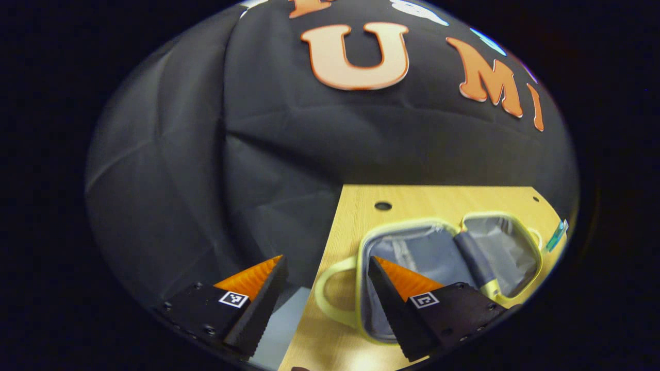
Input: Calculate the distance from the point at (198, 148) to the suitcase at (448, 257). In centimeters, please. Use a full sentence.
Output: A straight line from the point at (198, 148) to the suitcase at (448, 257) would be 73.9 cm long.
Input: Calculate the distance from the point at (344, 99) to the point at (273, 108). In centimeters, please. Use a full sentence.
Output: A straight line from the point at (344, 99) to the point at (273, 108) would be 23.2 cm long.
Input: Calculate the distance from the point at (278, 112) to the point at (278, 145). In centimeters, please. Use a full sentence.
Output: A straight line from the point at (278, 112) to the point at (278, 145) would be 13.0 cm long.
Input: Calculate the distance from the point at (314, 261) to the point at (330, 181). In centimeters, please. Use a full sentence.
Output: A straight line from the point at (314, 261) to the point at (330, 181) would be 42.4 cm long.
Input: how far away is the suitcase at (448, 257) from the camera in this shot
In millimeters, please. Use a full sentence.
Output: In this image, the depth of the suitcase at (448, 257) is roughly 227 mm.
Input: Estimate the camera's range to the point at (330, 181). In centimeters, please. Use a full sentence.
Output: Looking through the camera, the point at (330, 181) is about 63.0 cm away.
